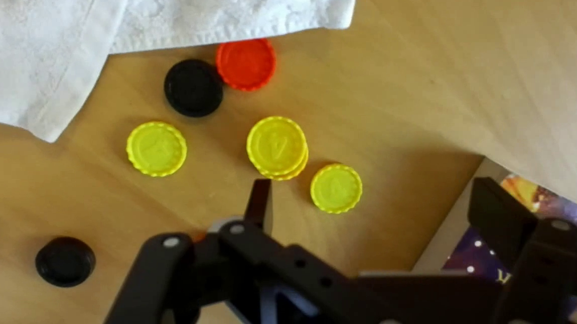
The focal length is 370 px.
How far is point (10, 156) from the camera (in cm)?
20.8
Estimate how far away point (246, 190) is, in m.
0.225
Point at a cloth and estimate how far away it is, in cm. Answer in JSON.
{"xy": [205, 1], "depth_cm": 18.2}
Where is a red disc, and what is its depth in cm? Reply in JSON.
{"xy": [246, 64], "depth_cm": 19.9}
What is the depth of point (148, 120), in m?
0.208
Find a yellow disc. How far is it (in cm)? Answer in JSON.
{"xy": [276, 144], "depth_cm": 19.8}
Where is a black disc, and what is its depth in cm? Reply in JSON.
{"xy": [193, 87], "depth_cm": 20.0}
